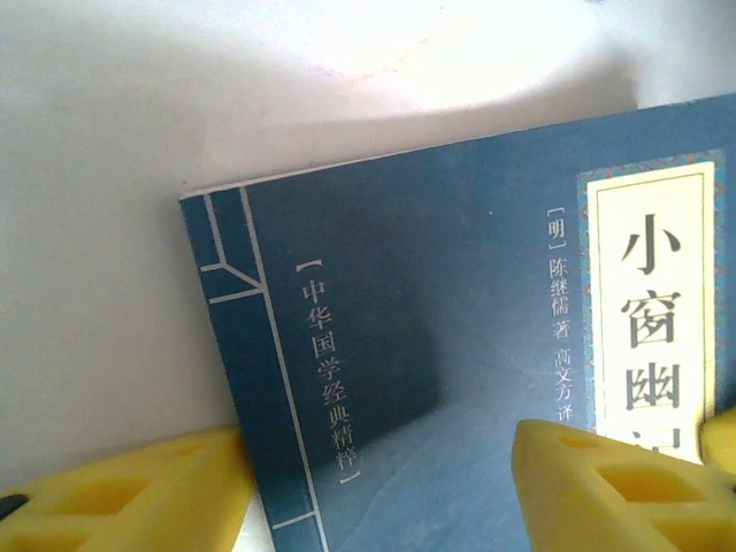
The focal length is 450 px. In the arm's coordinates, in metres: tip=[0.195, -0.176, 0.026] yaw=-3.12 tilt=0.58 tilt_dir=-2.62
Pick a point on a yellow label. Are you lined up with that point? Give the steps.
Yellow label: at (656, 311)
Going straight down, the gripper lands at: (373, 437)
Gap right in the image ≈ 0.069 m
Gap up in the image ≈ 0.022 m
Image right, in the arm's axes = (cos(yaw), sin(yaw)) = (cos(-3.12), sin(-3.12)) = (-1.000, -0.022)
Image up, in the arm's axes = (-sin(yaw), cos(yaw)) = (0.022, -1.000)
Move = gap right * image right + gap up * image up = 0.069 * (-1.000, -0.022) + 0.022 * (0.022, -1.000) = (-0.069, -0.024) m
Goal = tip + move = (0.195, -0.176) + (-0.069, -0.024) = (0.126, -0.200) m
Length of the move = sqrt((-0.069)^2 + (-0.024)^2) = 0.073 m
Lined up (within 0.02 m)? 0.073 >= 0.02, so no
